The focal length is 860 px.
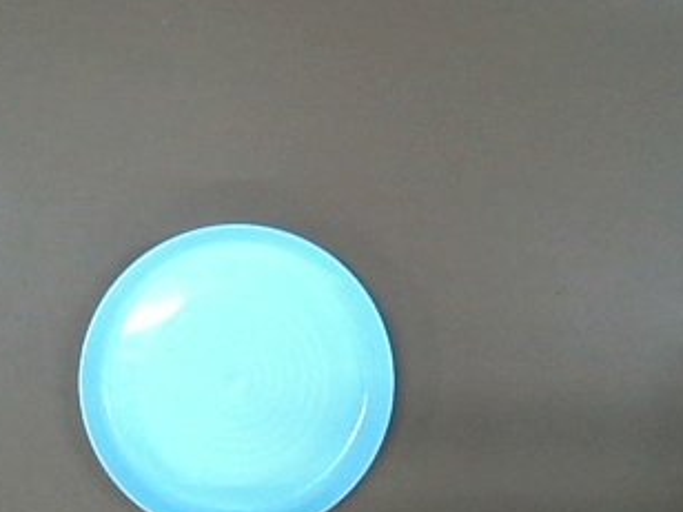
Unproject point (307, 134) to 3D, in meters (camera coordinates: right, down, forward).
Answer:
(-0.022, -0.074, 0.538)

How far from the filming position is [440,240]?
21.24 inches

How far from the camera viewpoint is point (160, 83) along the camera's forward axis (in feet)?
1.747

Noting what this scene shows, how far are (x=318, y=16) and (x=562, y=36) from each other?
0.504 ft

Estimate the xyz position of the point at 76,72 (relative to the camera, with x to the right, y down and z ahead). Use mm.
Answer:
(-164, -113, 528)

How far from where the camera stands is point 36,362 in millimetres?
506

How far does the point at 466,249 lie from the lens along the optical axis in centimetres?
54.1

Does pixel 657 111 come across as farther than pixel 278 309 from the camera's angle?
Yes

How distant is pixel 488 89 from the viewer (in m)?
0.553

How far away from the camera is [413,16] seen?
0.553m

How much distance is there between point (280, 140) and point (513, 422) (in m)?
0.225

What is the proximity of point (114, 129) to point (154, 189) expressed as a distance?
4.5 cm

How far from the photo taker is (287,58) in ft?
1.779

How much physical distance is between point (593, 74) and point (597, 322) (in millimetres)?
156

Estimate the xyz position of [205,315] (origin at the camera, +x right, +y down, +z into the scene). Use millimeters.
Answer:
(-83, 36, 514)

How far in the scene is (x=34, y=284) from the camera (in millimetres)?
511

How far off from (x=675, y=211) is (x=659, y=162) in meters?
0.032

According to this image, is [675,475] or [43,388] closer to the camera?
[43,388]

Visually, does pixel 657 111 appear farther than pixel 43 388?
Yes

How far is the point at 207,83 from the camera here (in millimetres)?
536

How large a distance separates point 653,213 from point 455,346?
0.492ft
